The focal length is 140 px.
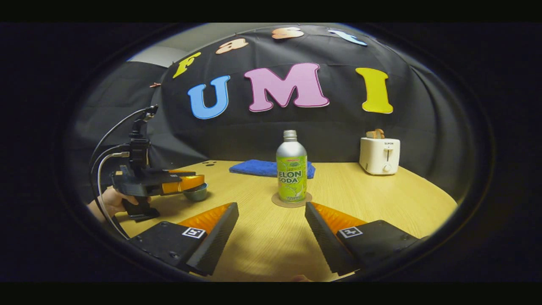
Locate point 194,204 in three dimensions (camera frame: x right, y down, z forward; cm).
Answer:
(-19.6, 13.9, 27.6)

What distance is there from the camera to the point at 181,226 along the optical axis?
0.069 meters

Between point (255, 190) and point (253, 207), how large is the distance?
3.83 inches

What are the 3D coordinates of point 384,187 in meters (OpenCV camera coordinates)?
(0.323, 0.104, 0.275)

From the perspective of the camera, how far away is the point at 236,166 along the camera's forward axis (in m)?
0.582

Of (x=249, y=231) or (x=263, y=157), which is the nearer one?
(x=249, y=231)

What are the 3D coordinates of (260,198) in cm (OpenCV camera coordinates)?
(-3.1, 12.0, 32.1)

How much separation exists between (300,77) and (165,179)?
0.626 metres

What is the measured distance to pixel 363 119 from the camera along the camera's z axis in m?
0.480

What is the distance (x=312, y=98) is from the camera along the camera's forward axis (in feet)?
1.685

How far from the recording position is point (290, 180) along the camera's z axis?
0.902 feet

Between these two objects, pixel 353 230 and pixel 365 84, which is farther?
pixel 365 84

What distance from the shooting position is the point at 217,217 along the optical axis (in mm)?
106

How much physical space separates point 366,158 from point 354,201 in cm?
28.0

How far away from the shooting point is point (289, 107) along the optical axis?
0.555 meters

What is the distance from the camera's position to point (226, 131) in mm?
680

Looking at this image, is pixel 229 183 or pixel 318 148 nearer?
pixel 229 183

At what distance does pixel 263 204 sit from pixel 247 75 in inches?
24.88

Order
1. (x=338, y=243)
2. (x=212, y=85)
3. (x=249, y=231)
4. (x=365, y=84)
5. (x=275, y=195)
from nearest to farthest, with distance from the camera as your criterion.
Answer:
(x=338, y=243)
(x=249, y=231)
(x=275, y=195)
(x=365, y=84)
(x=212, y=85)

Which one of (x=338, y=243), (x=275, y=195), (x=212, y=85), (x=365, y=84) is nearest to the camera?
(x=338, y=243)

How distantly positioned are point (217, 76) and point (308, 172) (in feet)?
2.362

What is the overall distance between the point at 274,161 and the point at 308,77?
1.603 feet

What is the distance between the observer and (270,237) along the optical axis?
17.4cm
